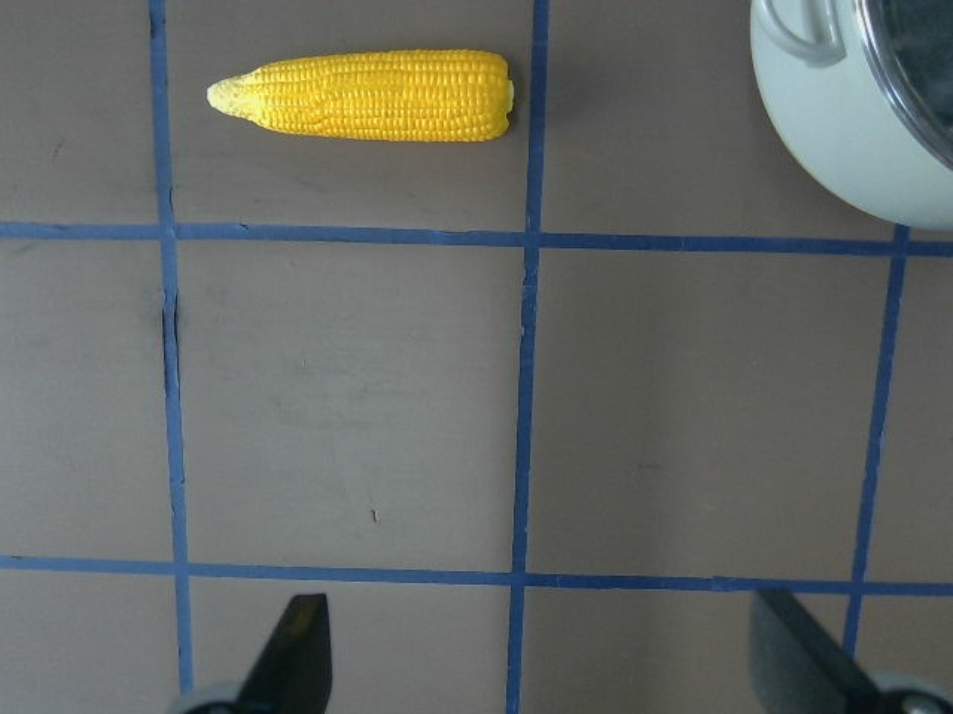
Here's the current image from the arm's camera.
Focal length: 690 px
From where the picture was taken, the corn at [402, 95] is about 0.394 meters away.
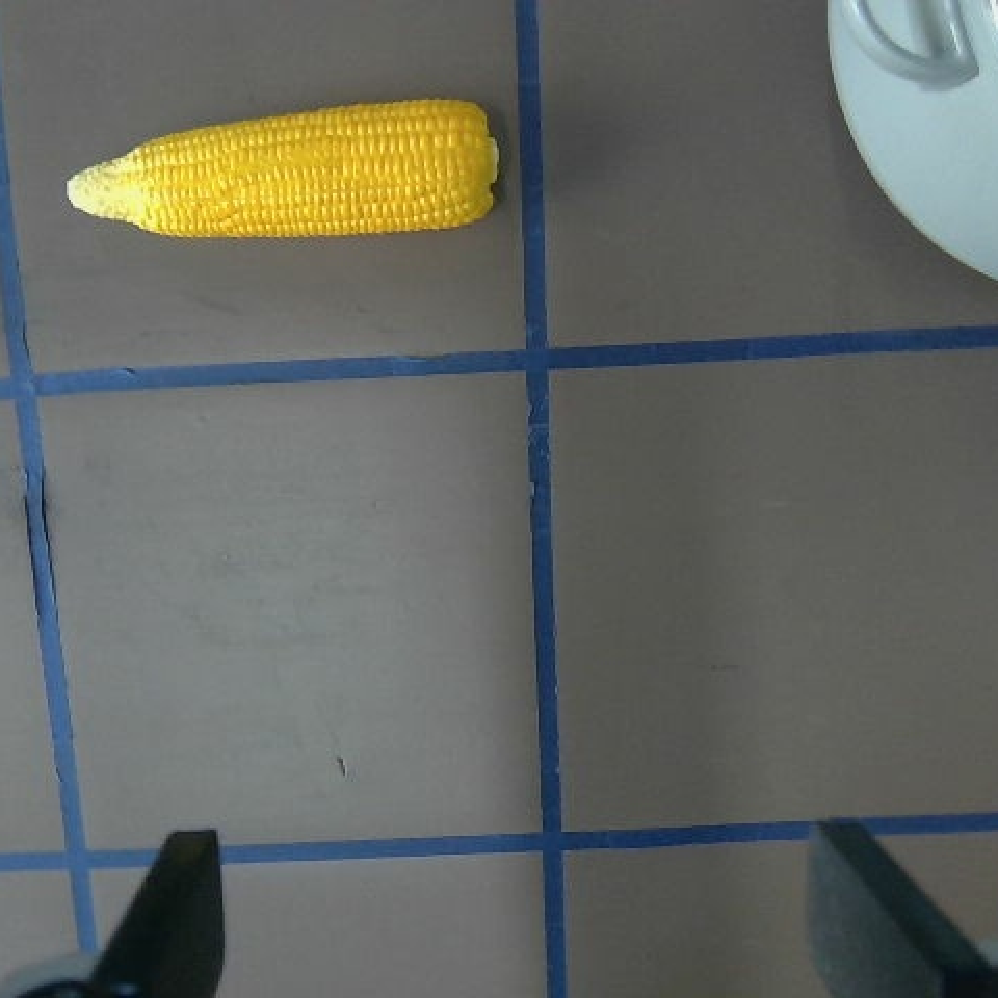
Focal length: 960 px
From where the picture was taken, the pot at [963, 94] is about 0.323 meters away.
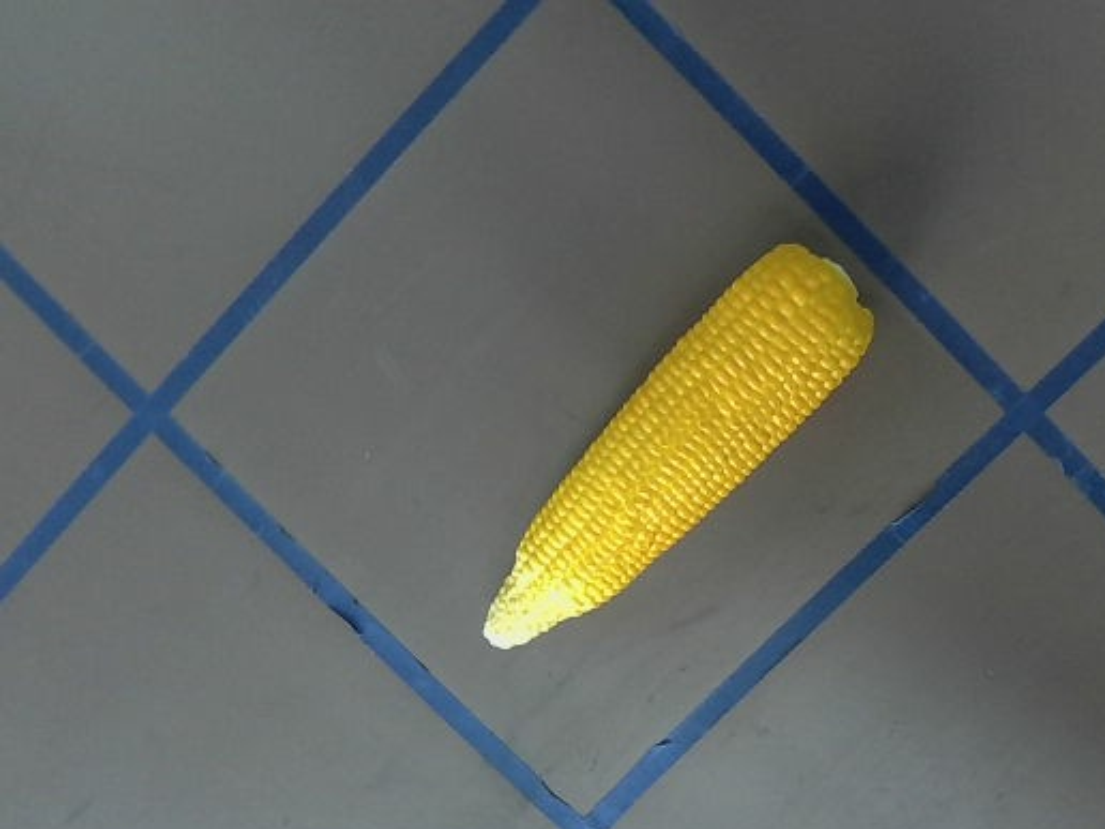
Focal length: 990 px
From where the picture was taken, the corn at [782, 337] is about 0.327 meters away.
